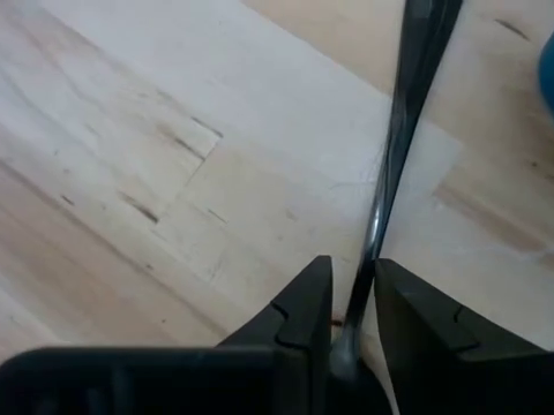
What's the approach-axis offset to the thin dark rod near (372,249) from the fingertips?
16 millimetres
